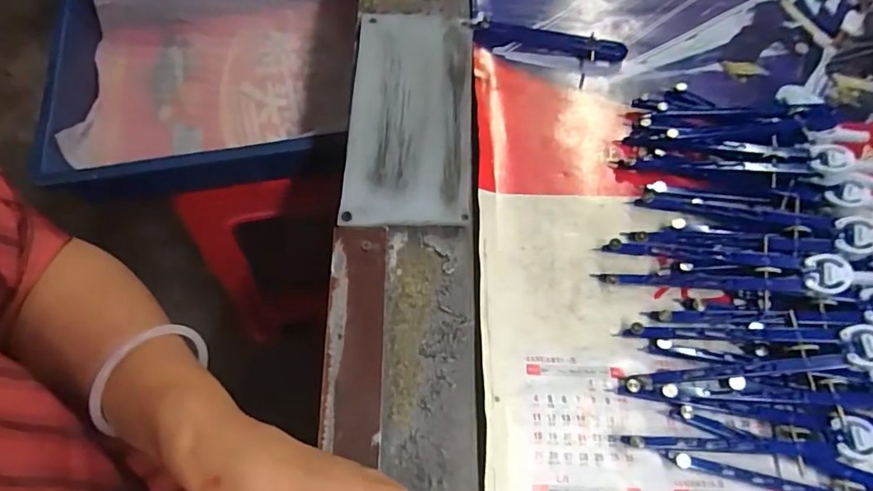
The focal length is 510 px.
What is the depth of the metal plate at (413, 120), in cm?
39.2
